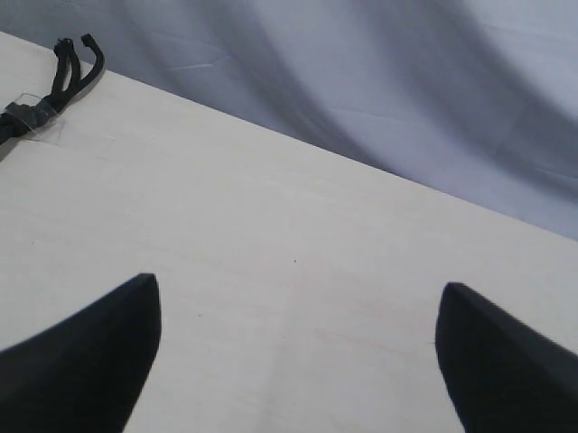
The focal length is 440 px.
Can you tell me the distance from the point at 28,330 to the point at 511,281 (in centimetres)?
40.2

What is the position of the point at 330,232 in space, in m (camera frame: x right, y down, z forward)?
(0.039, 0.032, 0.410)

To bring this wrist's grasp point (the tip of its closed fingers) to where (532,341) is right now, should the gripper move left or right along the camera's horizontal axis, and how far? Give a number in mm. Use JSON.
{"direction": "right", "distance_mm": 46}

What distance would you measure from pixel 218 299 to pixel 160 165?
146 millimetres

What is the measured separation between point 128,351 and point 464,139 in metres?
0.72

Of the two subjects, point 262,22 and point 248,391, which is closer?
point 248,391

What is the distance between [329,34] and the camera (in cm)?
67.3

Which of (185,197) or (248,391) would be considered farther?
(185,197)

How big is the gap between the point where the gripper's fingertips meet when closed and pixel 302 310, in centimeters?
23.9

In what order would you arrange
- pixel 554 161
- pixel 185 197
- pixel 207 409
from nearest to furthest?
pixel 207 409 → pixel 185 197 → pixel 554 161

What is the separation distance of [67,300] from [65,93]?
0.22m

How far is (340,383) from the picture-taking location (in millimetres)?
322

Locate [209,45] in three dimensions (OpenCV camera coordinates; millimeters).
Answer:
(-128, -248, 726)

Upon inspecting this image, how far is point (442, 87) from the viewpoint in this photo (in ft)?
2.23

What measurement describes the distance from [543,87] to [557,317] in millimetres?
362

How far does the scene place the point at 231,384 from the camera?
305mm

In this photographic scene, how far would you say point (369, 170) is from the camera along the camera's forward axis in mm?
478

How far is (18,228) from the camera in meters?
0.34

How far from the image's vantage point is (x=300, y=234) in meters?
0.40

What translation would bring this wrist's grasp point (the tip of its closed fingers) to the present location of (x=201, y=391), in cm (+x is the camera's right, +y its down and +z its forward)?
(-5.9, 9.5, 17.8)

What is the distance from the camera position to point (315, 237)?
0.40m

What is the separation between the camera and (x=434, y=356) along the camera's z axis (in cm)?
35.4

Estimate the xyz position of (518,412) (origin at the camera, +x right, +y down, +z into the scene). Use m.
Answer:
(0.042, 0.039, 0.082)

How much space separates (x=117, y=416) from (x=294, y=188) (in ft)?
1.13

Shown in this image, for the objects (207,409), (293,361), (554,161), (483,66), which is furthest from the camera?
(554,161)

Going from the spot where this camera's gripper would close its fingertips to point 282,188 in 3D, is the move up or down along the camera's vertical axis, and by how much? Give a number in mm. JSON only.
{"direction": "up", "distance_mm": 43}

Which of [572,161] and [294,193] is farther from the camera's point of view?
[572,161]
